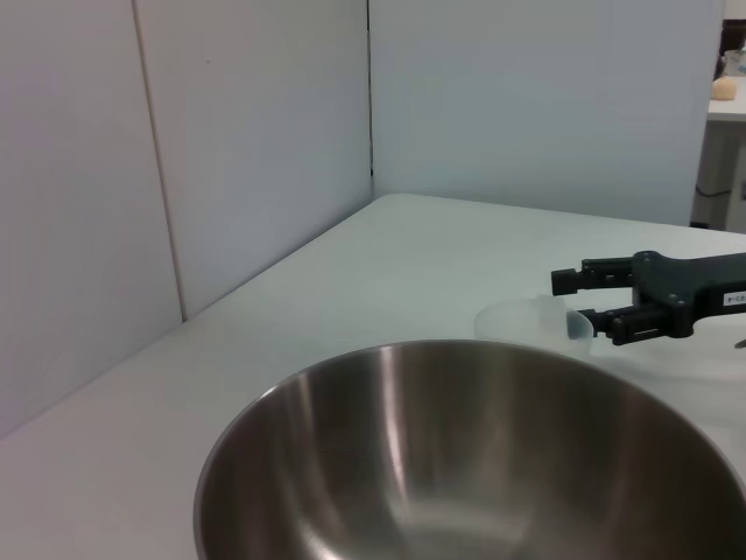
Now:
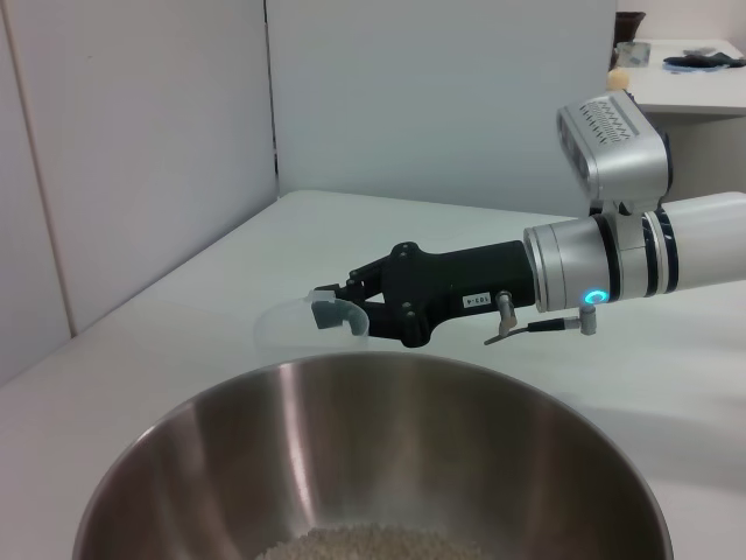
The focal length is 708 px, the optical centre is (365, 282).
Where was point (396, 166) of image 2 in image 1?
[489, 173]
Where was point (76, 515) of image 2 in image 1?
[191, 475]
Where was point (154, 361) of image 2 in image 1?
[258, 345]
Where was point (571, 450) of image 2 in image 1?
[661, 443]
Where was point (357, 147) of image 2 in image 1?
[451, 154]
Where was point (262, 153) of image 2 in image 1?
[360, 157]
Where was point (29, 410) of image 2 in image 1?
[148, 382]
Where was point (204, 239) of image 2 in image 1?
[303, 237]
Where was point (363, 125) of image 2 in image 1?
[458, 132]
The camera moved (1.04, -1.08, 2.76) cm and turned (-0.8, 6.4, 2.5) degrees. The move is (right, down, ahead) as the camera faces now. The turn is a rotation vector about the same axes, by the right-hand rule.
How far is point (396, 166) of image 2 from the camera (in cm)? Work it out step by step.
Same point in image 1: (489, 173)
Lens distortion: small
Without the rotation = (489, 173) rotated by (0.8, -6.4, -2.5) degrees = (404, 161)
Disparity in x = 404 − 396 = 8 px, too small to triangulate
Depth ≈ 86.7 cm
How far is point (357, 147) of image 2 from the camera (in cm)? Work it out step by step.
Same point in image 1: (451, 154)
Lens distortion: small
Without the rotation = (451, 154) rotated by (0.8, -6.4, -2.5) degrees = (366, 143)
Disparity in x = 366 − 357 = 9 px, too small to triangulate
Depth ≈ 86.6 cm
